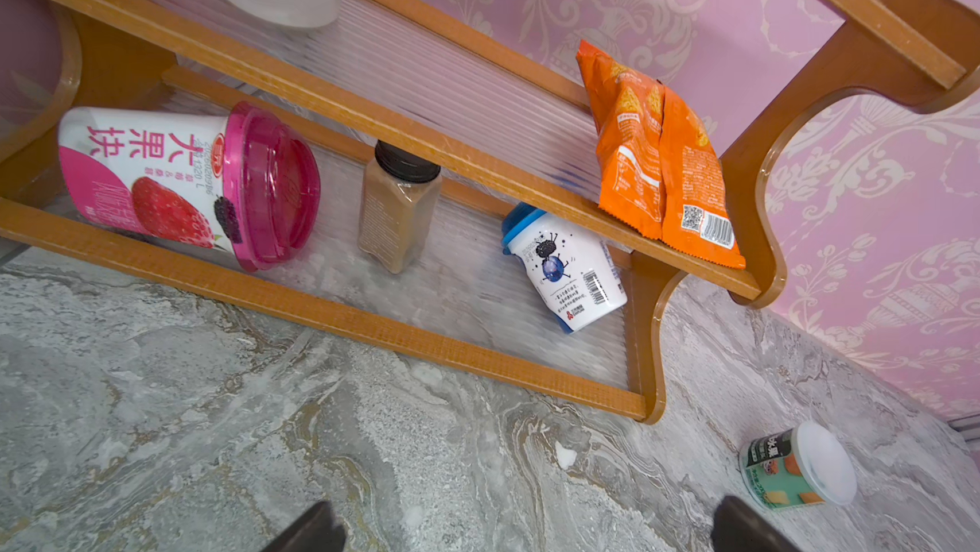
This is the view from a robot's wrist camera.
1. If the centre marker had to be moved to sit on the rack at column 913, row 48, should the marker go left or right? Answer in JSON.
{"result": "right"}
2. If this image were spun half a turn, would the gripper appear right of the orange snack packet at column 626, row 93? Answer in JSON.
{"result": "yes"}
